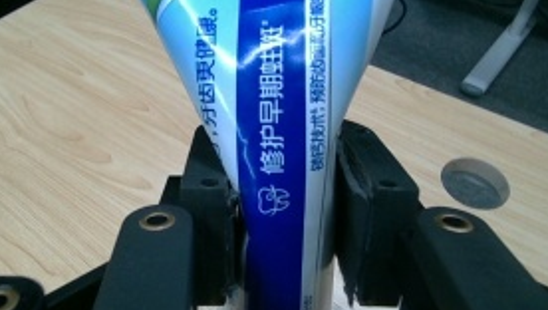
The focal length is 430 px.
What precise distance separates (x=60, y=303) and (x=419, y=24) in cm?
168.3

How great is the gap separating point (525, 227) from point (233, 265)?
0.303 m

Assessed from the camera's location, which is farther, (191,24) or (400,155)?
(400,155)

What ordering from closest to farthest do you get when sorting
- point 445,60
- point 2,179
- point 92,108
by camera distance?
1. point 2,179
2. point 92,108
3. point 445,60

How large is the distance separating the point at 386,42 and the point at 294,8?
1.529 m

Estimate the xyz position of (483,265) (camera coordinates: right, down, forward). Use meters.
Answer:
(0.030, 0.016, 0.065)

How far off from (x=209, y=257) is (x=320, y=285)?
0.023m

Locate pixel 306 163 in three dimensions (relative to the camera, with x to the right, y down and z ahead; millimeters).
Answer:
(6, 2, 79)

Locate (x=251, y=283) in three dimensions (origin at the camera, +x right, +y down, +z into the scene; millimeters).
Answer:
(-5, 25, 86)

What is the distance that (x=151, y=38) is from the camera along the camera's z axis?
47.7cm

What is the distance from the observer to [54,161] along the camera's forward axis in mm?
363

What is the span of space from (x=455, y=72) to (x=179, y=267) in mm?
1493

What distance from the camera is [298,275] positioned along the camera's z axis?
84 millimetres

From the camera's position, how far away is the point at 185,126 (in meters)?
0.389

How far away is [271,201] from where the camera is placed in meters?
0.081

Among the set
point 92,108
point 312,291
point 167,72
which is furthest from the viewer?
point 167,72

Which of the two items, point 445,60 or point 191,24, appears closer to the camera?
point 191,24

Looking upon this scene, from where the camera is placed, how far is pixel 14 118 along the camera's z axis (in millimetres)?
398

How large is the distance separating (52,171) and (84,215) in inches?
2.34

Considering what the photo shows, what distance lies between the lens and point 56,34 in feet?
1.596

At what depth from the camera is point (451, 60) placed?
1442 millimetres

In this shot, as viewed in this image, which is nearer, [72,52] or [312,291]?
[312,291]

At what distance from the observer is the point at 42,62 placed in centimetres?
45.2
